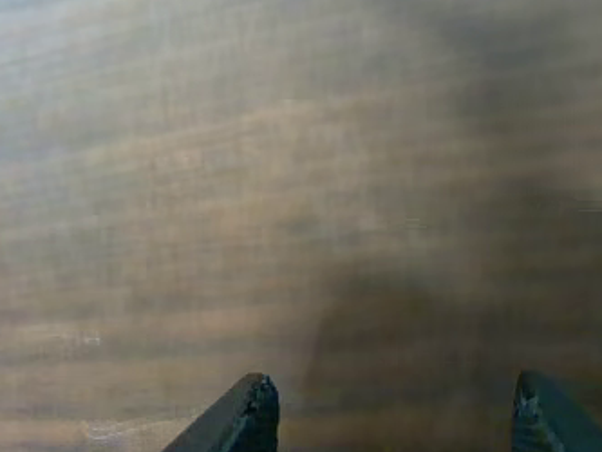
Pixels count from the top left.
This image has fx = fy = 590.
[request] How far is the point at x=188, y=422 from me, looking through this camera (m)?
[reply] Somewhere near 0.125 metres.
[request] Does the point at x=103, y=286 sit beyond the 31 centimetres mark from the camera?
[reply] Nope.
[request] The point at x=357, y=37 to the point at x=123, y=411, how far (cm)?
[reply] Estimated: 9.9 centimetres.
